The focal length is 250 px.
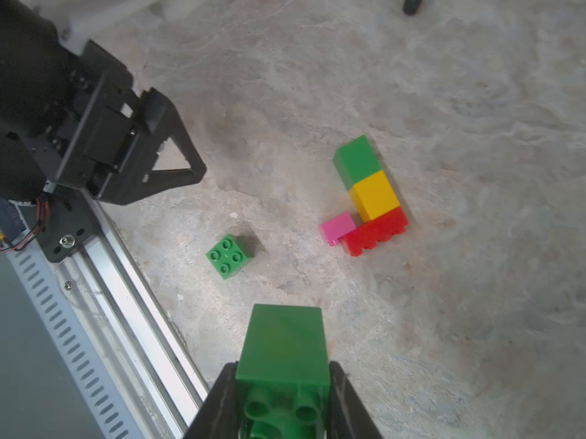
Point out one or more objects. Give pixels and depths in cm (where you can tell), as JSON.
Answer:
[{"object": "end green brick", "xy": [357, 159], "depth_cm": 26.3}, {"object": "yellow brick", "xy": [376, 196], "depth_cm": 25.6}, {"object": "red brick", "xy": [376, 231], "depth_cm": 25.3}, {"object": "held green brick", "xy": [283, 357]}, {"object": "pink brick", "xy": [338, 226], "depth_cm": 25.5}]

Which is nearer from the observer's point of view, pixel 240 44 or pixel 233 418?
pixel 233 418

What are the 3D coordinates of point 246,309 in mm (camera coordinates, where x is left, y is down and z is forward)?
(54, 98, 278)

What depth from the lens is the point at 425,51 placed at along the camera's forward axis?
1.020ft

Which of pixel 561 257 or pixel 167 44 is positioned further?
pixel 167 44

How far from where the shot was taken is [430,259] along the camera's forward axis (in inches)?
11.01

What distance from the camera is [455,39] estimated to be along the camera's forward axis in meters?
0.312

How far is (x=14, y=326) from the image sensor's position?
27.8 centimetres

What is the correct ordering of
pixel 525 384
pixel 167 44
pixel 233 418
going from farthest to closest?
pixel 167 44 > pixel 525 384 > pixel 233 418

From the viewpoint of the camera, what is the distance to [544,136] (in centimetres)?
29.5

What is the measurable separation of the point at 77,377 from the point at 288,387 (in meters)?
0.340

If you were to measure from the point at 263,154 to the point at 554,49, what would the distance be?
0.351 meters

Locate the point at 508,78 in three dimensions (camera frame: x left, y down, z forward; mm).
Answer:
(-246, -150, 304)

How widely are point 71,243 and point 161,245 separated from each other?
0.106 metres

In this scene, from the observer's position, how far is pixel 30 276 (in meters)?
0.285

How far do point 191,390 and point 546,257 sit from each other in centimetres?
41.5

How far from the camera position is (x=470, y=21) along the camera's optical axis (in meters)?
0.314

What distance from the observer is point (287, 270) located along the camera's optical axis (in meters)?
0.282
